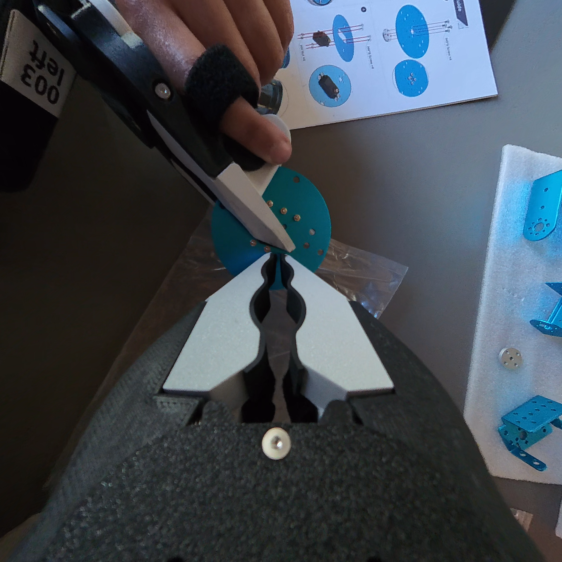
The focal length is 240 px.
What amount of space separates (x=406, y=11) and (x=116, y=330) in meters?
0.40

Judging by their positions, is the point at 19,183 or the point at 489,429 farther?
the point at 489,429

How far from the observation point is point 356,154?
0.724 ft

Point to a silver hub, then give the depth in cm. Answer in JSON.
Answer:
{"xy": [510, 359], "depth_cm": 22.0}

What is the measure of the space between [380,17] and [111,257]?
0.33m

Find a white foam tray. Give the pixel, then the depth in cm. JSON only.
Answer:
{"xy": [501, 258], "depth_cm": 22.6}

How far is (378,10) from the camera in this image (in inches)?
8.81

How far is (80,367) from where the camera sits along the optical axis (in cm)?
19.3

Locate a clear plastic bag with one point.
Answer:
(349,273)

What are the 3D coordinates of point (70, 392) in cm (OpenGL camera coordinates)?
(-17.1, -9.1, -19.2)

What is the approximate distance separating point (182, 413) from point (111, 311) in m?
0.18

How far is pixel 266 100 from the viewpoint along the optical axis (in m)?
0.21

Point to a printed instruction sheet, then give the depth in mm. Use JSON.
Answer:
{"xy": [380, 61], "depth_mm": 224}

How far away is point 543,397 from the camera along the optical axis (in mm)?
224

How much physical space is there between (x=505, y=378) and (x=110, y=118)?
42.6 centimetres

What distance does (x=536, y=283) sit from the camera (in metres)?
0.23

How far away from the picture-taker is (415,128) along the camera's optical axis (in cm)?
22.7

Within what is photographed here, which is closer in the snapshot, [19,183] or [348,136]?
[19,183]

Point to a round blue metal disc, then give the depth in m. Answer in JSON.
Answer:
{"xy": [307, 212], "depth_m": 0.160}

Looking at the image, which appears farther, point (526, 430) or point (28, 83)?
point (526, 430)

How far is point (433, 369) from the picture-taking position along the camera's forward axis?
0.721ft

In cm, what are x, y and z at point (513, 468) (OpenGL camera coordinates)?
(21.6, -17.4, -21.9)
